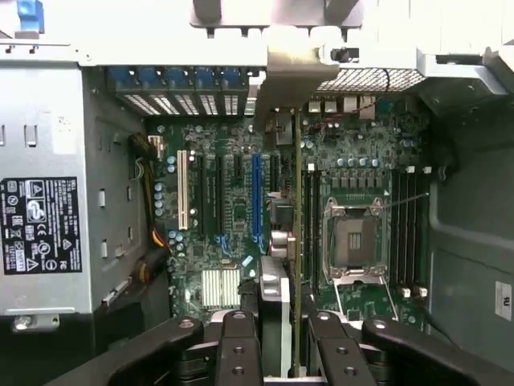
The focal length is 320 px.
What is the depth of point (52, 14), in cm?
35.7
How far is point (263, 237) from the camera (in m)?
0.363
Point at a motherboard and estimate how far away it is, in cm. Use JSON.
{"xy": [220, 174], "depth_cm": 35.5}
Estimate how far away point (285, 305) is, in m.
0.119
